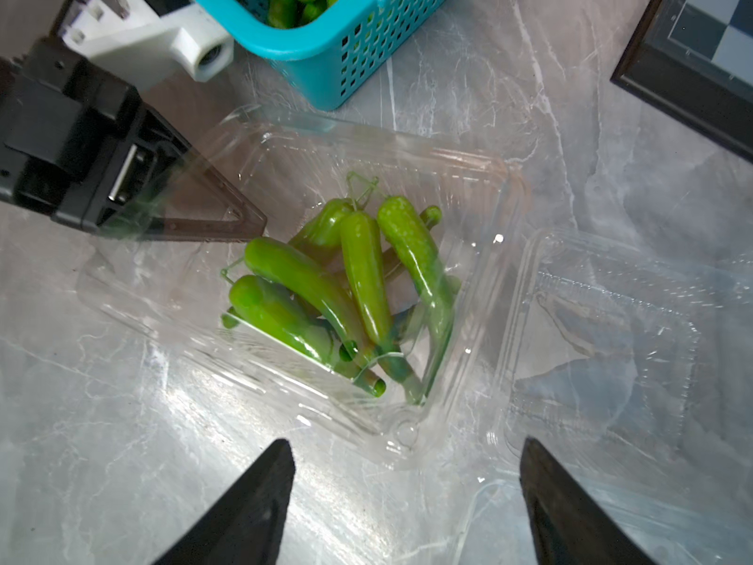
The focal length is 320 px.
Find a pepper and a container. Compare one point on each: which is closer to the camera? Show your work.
Pepper: at (400, 222), depth ≈ 17.9 cm
Container: at (284, 156), depth ≈ 25.5 cm
Compare the depths: 17.9 < 25.5
Answer: pepper
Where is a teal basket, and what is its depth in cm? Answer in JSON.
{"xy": [337, 69], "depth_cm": 20.8}
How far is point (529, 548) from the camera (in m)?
0.219
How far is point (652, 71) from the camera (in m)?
0.258
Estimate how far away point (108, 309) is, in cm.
23.2
